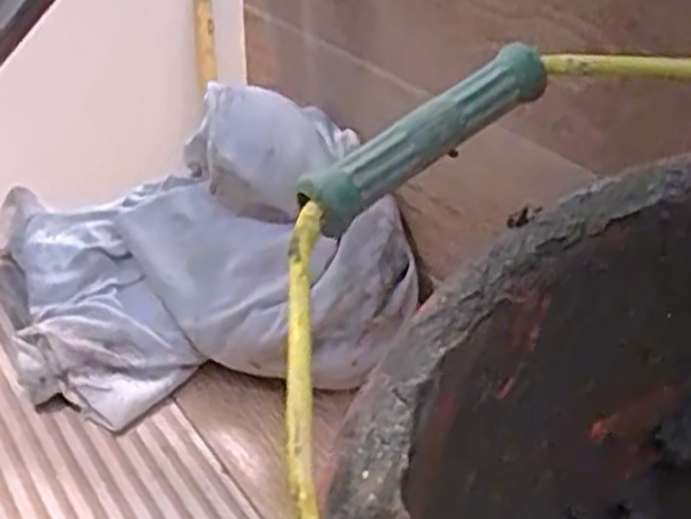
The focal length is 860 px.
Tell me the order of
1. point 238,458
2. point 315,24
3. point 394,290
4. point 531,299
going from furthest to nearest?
point 315,24, point 394,290, point 238,458, point 531,299

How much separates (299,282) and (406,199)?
0.982 feet

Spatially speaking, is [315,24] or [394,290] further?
[315,24]

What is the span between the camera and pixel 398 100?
45.4 cm

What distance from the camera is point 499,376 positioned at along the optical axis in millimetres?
203

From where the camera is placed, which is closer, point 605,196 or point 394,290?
point 605,196

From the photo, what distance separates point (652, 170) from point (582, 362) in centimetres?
5.5

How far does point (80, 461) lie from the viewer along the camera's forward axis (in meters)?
0.390

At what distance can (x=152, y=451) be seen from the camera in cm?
39.7

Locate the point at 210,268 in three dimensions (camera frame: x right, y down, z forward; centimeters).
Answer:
(-6.9, 0.4, 44.3)

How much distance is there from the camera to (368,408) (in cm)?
18.2

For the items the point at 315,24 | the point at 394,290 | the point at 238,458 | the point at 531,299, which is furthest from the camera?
the point at 315,24

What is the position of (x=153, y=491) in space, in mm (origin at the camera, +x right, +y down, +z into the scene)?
(-84, 101, 376)

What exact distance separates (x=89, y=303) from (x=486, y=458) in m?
0.283

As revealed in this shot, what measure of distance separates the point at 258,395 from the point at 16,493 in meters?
0.118

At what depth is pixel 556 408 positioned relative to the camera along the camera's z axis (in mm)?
235

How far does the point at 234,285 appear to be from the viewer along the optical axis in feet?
1.403

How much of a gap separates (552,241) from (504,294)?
2.0 cm

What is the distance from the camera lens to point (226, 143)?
447 millimetres

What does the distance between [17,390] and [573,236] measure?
319mm

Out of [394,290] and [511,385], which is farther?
[394,290]

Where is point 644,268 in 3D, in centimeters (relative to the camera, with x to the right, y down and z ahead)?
(8.0, 0.2, 22.8)

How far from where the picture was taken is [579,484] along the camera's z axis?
9.93 inches
